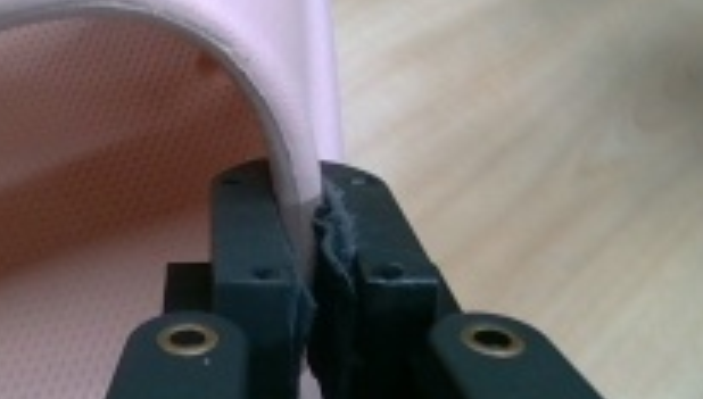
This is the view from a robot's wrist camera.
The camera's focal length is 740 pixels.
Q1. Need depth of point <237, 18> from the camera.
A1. 0.085 m

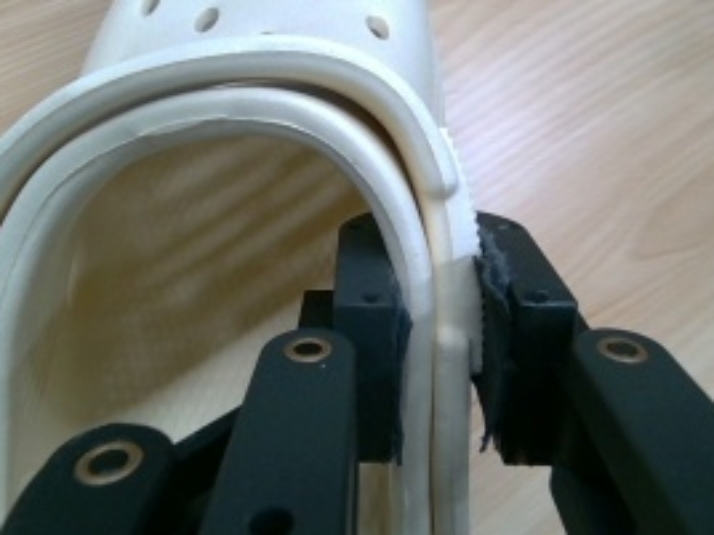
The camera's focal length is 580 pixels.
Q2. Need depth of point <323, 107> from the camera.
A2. 0.090 m

